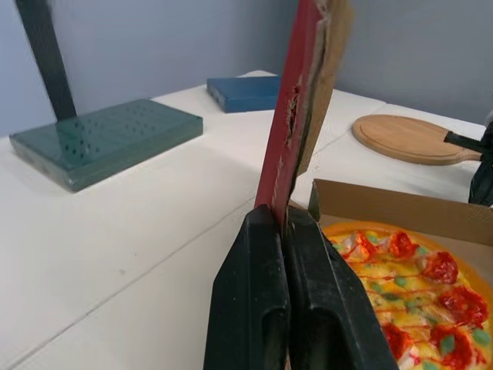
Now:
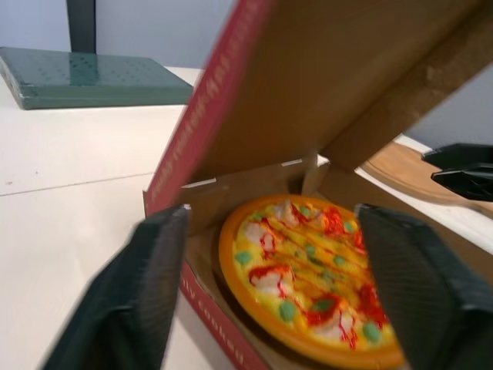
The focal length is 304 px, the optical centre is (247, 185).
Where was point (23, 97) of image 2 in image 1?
[72, 182]
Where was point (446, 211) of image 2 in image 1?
[455, 171]
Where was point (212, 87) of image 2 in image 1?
moved
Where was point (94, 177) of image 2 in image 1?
[183, 241]
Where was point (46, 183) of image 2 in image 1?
[151, 261]
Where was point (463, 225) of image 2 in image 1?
hidden
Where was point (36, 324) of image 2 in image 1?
out of view
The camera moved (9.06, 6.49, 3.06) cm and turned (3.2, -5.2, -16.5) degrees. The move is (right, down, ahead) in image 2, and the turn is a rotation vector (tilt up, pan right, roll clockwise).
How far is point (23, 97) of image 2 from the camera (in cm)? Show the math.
Same point in image 1: (72, 182)
Lens distortion: small
With the camera's turn undone = (72, 182) rotated by (-3.2, 5.2, 16.5) degrees = (112, 155)
Disparity in x = 112 − 23 = 89 px
Pixels from centre = 112 − 247 = -135 px
Depth = (focal length × move right − pixels from centre × move ahead) / disparity = (304 × 9.06 − (-135) × 3.06) / 89 = (2754.24 − (-413.1)) / 89 = 3167.34 / 89 = 35.6 cm
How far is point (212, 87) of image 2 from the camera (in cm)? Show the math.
Same point in image 1: it moved, so can't triangulate
Depth by eye ≈ 12.5 cm
